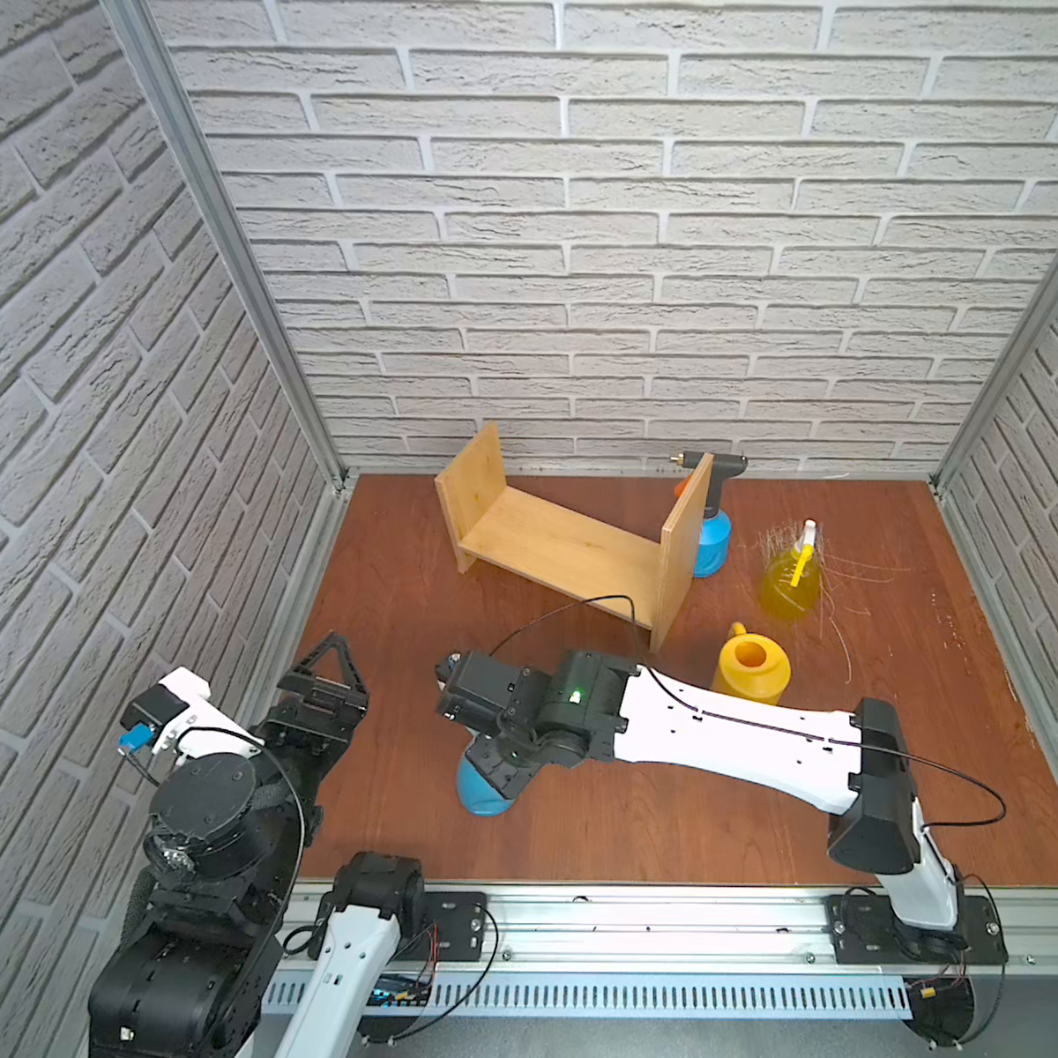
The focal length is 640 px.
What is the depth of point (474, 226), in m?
0.90
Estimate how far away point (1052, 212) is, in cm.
88.5
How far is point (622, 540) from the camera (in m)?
1.04
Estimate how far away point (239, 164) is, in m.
0.84
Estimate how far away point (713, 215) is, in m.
0.89
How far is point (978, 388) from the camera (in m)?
1.11
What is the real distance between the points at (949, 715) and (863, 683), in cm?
12.3
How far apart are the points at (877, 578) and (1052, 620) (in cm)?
25.2
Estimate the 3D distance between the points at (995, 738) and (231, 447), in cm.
117.4
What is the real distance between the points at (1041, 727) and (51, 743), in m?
1.26
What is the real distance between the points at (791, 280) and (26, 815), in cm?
111.5
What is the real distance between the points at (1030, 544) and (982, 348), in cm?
33.0
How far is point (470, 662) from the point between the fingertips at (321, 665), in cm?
15.4
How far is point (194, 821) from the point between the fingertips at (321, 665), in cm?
22.2
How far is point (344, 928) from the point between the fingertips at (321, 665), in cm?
27.0
